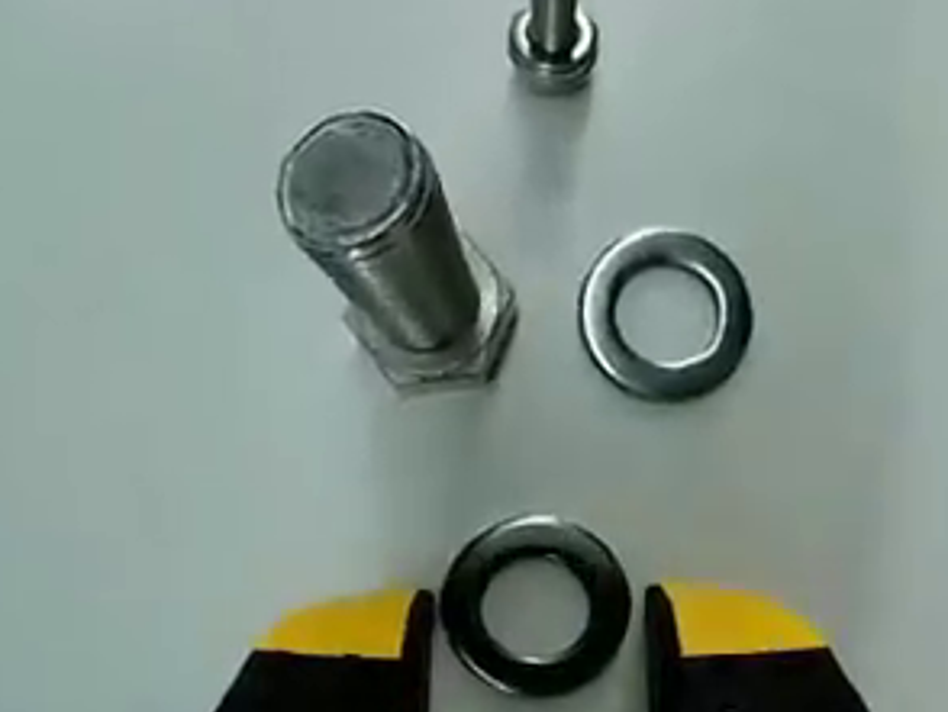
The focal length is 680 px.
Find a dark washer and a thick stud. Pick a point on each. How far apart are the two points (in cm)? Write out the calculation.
Dark washer: at (533, 604), depth ≈ 12.5 cm
Thick stud: at (391, 265), depth ≈ 8.5 cm
Offset in the image plane ≈ 6.8 cm
Depth offset = 12.5 - 8.5 = 4.0 cm
Total distance = sqrt(offset in the image plane^2 + depth offset^2) = sqrt(6.8^2 + 4.0^2) = 7.9 cm
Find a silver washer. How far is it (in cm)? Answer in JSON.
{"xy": [665, 314], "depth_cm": 14.0}
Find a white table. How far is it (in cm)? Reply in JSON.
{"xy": [101, 88], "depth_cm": 16.4}
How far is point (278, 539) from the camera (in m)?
0.13
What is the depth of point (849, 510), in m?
0.13
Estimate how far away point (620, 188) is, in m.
0.15
